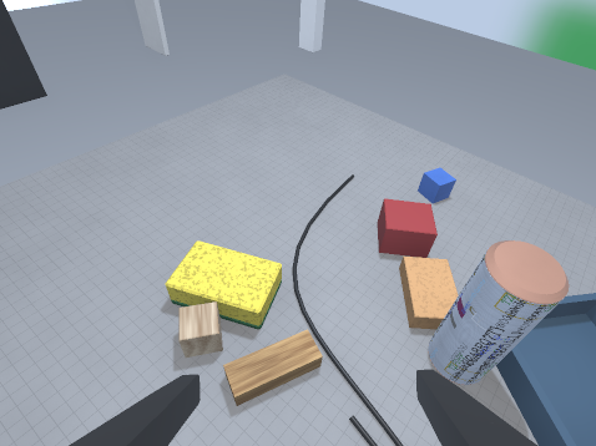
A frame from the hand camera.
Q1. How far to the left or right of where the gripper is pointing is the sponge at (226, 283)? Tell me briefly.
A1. About 0.086 metres to the left, I think.

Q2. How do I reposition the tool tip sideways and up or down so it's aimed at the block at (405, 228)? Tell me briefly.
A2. 0.090 metres to the right and 0.062 metres up, then it's aligned.

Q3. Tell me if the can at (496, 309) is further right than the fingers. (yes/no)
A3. yes

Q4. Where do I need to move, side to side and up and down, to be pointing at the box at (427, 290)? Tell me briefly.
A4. Shift it 0.105 metres to the right and 0.000 metres up.

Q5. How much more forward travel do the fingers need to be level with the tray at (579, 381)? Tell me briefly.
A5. The tray at (579, 381): 0.194 metres.

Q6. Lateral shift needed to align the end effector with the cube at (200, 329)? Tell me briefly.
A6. It comes to 0.098 metres to the left.

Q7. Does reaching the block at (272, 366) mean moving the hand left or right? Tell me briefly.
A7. Left!

